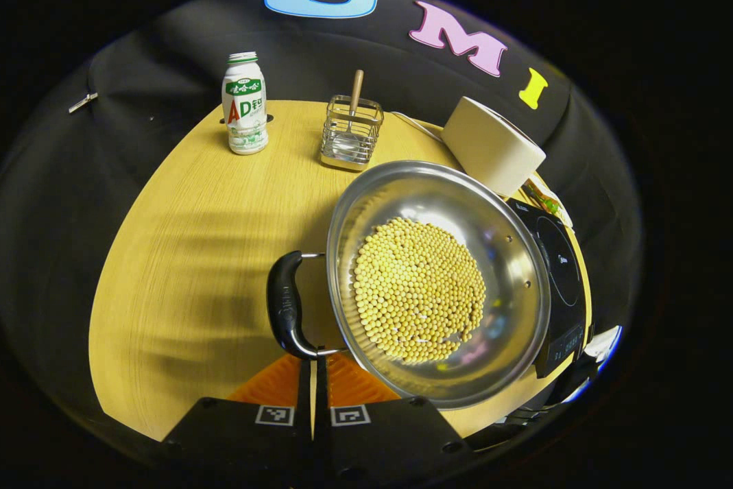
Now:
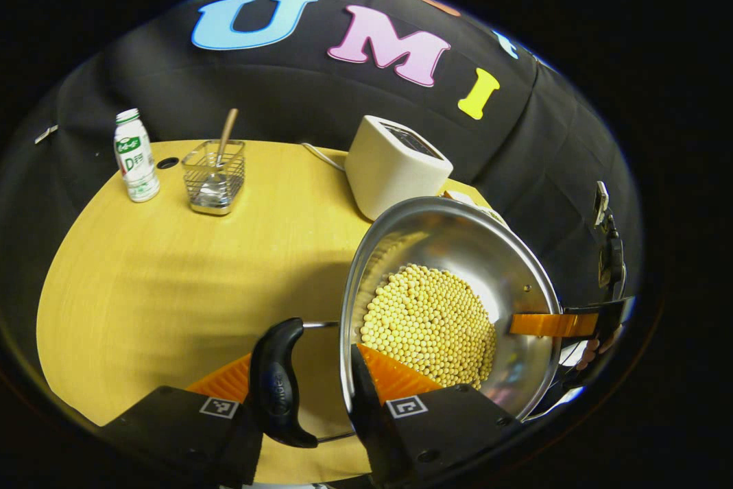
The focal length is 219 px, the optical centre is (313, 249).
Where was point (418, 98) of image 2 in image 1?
[488, 85]
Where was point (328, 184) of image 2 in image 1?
[436, 153]
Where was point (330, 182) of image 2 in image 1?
[437, 152]
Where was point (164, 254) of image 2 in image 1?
[312, 210]
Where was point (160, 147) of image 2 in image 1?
hidden
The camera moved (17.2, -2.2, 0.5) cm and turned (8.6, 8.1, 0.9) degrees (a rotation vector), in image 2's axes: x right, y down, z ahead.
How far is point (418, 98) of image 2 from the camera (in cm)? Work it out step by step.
Same point in image 1: (488, 85)
Lens distortion: too large to triangulate
Depth by eye ≈ 47.9 cm
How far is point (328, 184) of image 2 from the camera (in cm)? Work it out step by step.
Same point in image 1: (436, 153)
Lens distortion: too large to triangulate
Depth by eye ≈ 45.2 cm
